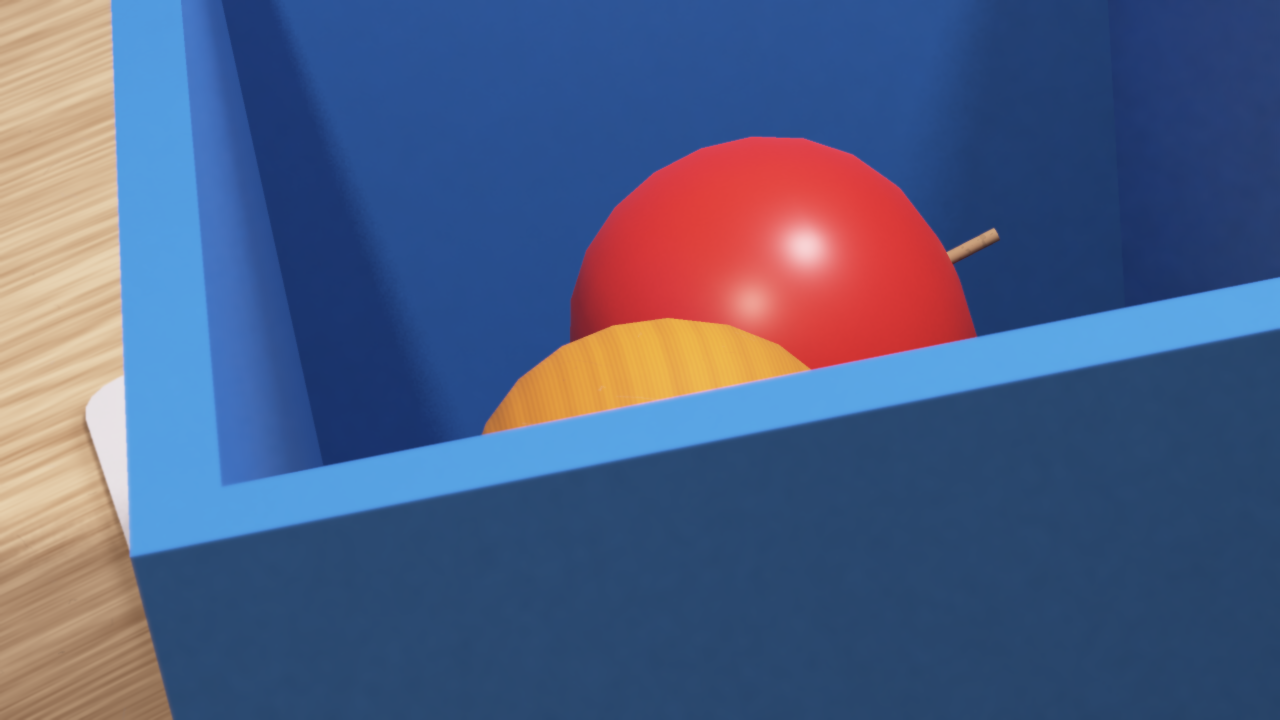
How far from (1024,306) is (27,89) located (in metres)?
0.413

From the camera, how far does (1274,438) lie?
347 mm

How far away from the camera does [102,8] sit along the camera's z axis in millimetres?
1021

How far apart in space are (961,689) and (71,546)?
42.5cm

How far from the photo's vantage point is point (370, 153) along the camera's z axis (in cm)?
63.3

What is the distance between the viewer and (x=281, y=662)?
34.1cm

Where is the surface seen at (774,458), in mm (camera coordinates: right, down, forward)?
(15, 11, 338)

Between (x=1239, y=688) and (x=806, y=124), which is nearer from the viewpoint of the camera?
(x=1239, y=688)

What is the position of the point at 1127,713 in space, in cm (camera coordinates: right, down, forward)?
(5.7, 4.2, 36.4)

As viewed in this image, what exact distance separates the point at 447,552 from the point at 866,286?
0.205m

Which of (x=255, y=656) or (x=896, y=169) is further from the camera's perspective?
(x=896, y=169)

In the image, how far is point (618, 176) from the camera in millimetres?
645

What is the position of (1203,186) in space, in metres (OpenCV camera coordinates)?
(0.109, -0.034, 0.597)

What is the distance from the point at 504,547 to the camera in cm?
33.8

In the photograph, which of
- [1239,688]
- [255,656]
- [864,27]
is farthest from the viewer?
[864,27]

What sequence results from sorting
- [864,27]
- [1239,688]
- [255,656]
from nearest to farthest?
[255,656] → [1239,688] → [864,27]

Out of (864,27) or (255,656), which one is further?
(864,27)

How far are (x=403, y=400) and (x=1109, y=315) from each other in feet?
1.093

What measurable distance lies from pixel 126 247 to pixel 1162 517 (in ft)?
0.443

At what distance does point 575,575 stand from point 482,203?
30.8 cm

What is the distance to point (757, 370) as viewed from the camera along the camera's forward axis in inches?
17.41

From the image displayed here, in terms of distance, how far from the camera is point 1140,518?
350 mm

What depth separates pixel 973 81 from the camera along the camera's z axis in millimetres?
647
